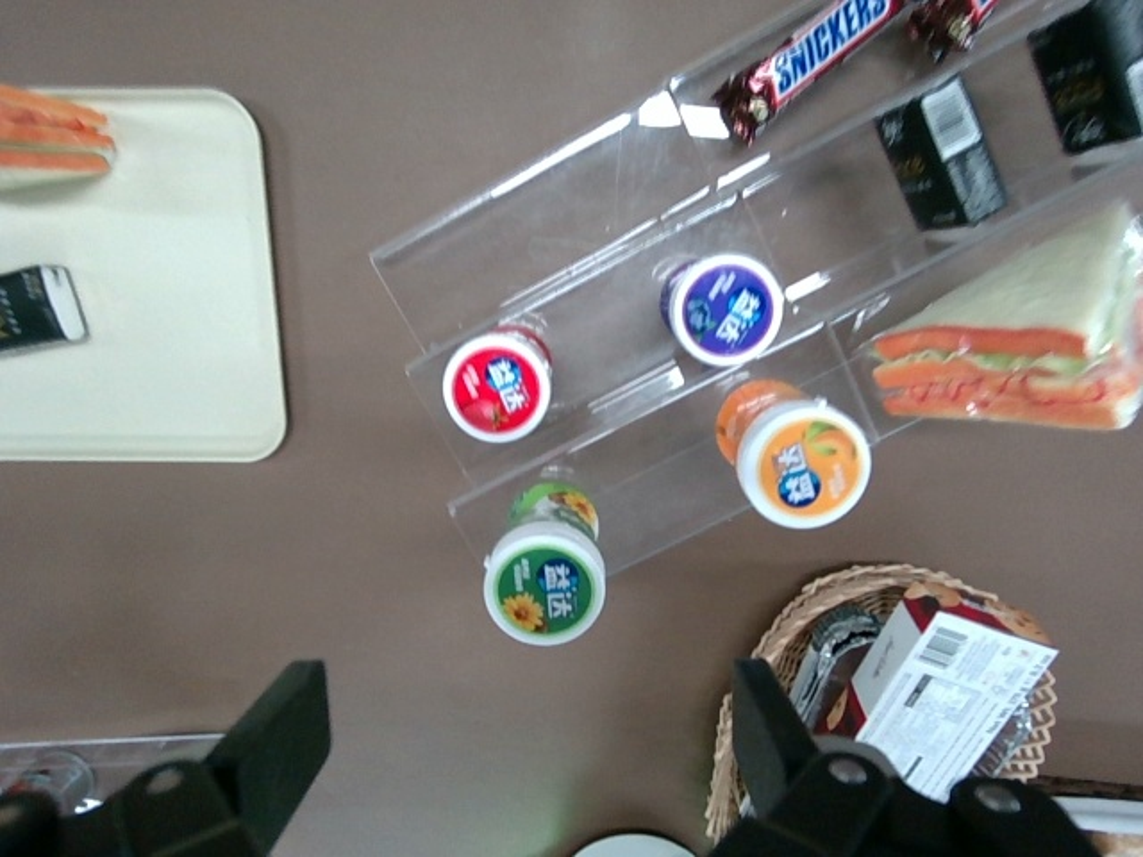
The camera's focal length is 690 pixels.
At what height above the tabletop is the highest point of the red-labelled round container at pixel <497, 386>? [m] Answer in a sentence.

It reaches 0.170 m.

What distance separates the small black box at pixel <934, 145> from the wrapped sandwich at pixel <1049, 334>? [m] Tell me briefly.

Roughly 0.137 m.

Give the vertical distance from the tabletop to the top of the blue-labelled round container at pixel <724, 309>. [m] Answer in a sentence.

Its top is 0.168 m up.

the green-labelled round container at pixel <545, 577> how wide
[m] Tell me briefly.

Roughly 0.053 m.

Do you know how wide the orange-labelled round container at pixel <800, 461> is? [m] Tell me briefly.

Best guess: 0.054 m.

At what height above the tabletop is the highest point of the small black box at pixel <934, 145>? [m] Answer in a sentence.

Its top is 0.140 m up.

